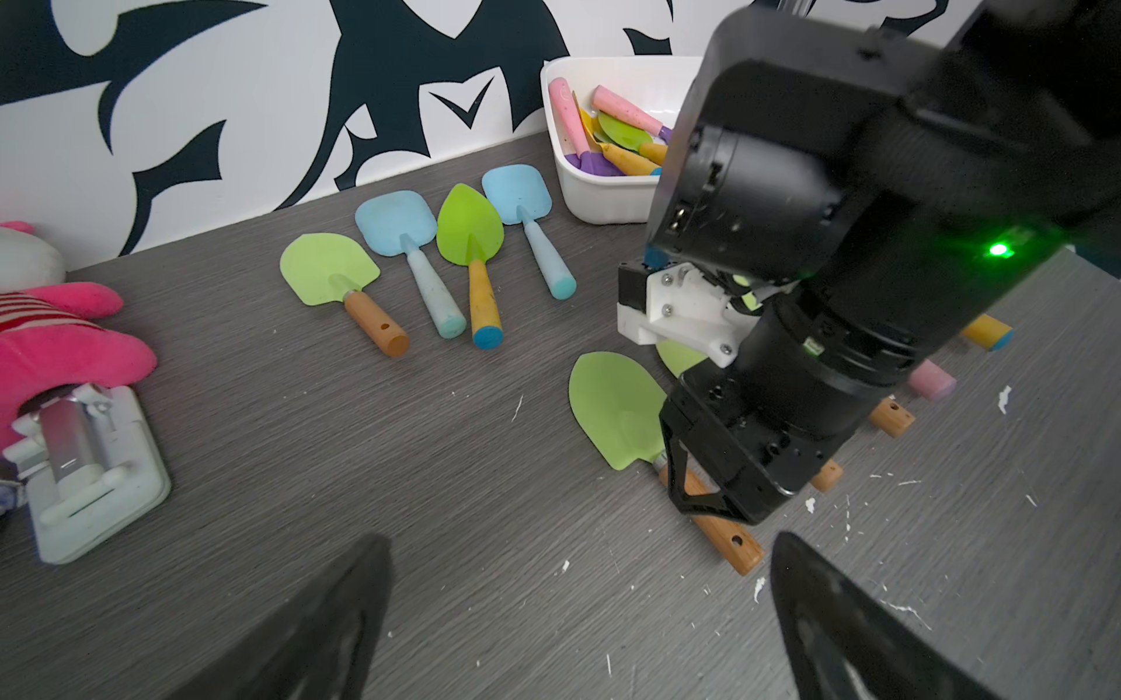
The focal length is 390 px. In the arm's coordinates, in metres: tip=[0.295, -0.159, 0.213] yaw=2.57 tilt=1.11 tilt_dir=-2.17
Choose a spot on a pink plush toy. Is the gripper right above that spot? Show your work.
Pink plush toy: at (118, 358)
Going straight down, the gripper lands at: (557, 614)
Offset right in the picture ≈ -0.337 m
Offset up in the picture ≈ 0.148 m
Picture right, in the arm's axes = (cos(yaw), sin(yaw)) = (cos(2.57), sin(2.57)) = (-0.841, 0.541)
Picture up, in the arm's axes = (-sin(yaw), cos(yaw)) = (-0.541, -0.841)
Move = offset right * picture right + offset up * picture up = -0.337 * (-0.841, 0.541) + 0.148 * (-0.541, -0.841) = (0.203, -0.307) m
New position = tip + move = (0.295, -0.159) + (0.203, -0.307) = (0.498, -0.466) m
Length of the move = sqrt(0.203^2 + (-0.307)^2) = 0.368 m
Lined up (within 0.02 m)? 0.368 >= 0.02, so no
